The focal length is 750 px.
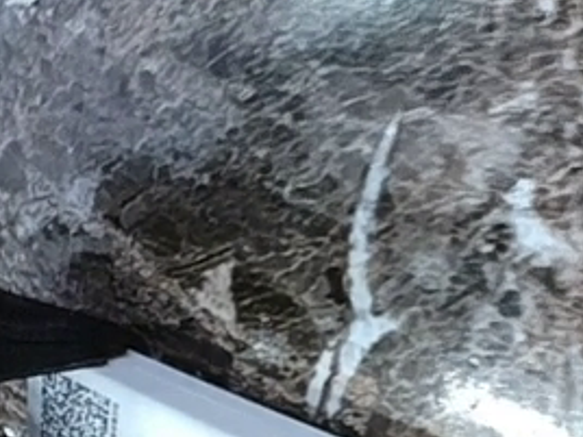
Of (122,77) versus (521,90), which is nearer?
(521,90)

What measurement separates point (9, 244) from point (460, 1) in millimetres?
153

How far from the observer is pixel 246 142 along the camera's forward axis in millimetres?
176

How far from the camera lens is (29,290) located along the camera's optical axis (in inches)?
8.69

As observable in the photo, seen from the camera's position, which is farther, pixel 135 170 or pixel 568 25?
pixel 135 170

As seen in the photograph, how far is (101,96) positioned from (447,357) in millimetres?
115

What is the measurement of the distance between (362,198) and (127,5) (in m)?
0.085

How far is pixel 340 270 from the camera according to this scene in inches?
6.57

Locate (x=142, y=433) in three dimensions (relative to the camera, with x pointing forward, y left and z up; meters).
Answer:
(0.173, 0.037, -0.051)

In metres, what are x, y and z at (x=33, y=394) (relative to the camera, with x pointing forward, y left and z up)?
(0.193, 0.072, -0.047)

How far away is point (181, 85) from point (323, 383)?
0.266ft

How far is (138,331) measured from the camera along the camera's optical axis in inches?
7.83

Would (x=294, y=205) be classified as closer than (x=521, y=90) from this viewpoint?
No

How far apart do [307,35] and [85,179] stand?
77 mm

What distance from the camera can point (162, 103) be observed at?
0.617 ft

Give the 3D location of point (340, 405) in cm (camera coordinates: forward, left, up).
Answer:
(17.0, -1.1, -4.4)

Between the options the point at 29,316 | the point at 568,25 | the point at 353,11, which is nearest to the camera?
the point at 568,25

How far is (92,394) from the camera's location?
18.0 centimetres

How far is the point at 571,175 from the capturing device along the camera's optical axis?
14.0 centimetres

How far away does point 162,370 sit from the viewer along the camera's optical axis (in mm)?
184

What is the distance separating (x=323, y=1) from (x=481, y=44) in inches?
1.51

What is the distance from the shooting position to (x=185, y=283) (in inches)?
7.45

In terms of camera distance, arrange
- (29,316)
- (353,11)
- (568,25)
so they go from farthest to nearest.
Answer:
(29,316), (353,11), (568,25)
